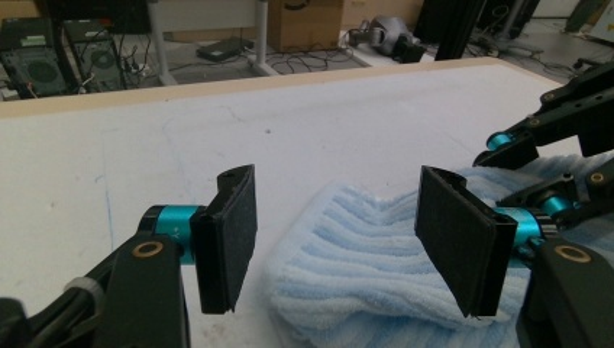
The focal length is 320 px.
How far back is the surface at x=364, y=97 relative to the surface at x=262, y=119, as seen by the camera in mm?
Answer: 71 mm
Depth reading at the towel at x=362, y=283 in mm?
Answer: 165 mm
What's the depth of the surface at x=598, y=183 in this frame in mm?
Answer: 166 mm
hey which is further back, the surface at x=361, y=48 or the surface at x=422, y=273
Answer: the surface at x=361, y=48
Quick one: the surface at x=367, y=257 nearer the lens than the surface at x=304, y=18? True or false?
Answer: true
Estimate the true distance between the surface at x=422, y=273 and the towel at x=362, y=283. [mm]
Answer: 40 mm
